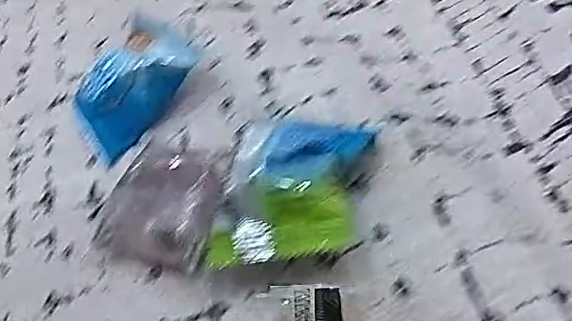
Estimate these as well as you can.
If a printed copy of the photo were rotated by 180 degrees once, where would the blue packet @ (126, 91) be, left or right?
right
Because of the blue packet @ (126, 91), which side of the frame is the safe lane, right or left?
right
